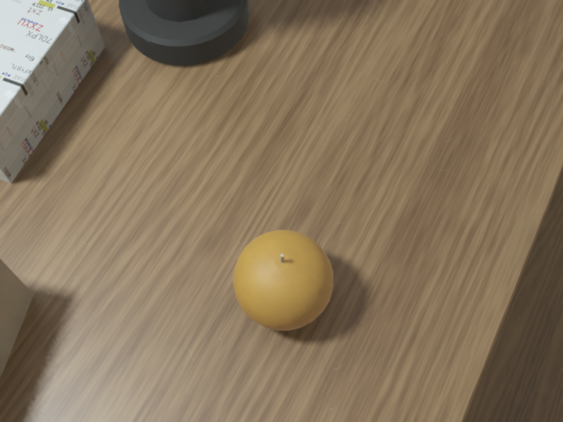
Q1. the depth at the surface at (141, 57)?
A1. 67.2 cm

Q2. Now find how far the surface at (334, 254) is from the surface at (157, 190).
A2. 16.2 cm

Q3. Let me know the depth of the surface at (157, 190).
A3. 60.4 cm

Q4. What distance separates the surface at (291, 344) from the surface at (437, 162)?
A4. 20.6 cm

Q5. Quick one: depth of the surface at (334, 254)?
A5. 57.2 cm

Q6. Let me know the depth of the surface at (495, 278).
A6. 55.9 cm

